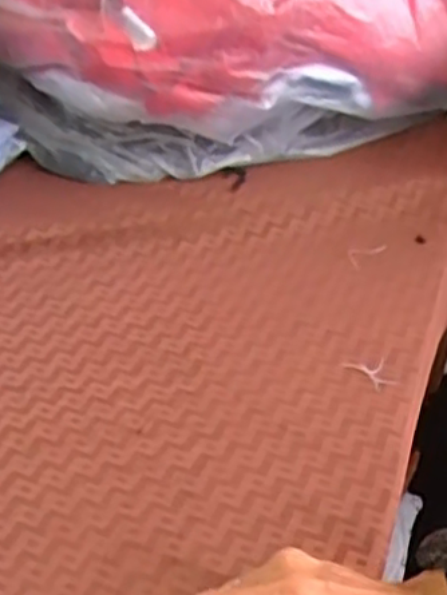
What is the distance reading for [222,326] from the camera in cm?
63.5

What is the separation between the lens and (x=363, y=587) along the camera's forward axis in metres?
0.403

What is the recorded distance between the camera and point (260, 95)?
67.9cm

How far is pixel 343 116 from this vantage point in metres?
0.759

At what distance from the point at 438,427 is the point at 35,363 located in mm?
333

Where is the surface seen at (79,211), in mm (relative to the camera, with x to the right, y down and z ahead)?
(-125, -75, 719)

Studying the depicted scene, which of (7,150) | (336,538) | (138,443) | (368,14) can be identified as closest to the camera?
(336,538)

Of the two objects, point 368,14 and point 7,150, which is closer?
point 368,14

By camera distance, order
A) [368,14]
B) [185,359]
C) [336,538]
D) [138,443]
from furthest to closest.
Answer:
[368,14]
[185,359]
[138,443]
[336,538]

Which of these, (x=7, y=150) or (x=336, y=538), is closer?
(x=336, y=538)

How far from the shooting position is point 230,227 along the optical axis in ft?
2.353

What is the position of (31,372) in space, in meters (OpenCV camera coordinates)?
(-0.139, 0.054, 0.606)

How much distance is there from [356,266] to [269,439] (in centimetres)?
19.9

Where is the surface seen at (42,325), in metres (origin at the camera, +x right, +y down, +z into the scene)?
(-0.140, 0.022, 0.646)

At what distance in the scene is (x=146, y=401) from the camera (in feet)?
1.917

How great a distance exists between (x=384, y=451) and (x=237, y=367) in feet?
0.418

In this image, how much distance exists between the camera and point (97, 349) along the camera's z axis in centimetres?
62.5

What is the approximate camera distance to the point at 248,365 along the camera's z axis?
604 mm

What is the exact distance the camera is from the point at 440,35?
74.4 cm

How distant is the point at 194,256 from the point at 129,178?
0.359 ft

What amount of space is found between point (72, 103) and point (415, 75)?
1.047ft

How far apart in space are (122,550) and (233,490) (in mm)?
77

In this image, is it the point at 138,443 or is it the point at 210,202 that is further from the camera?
the point at 210,202
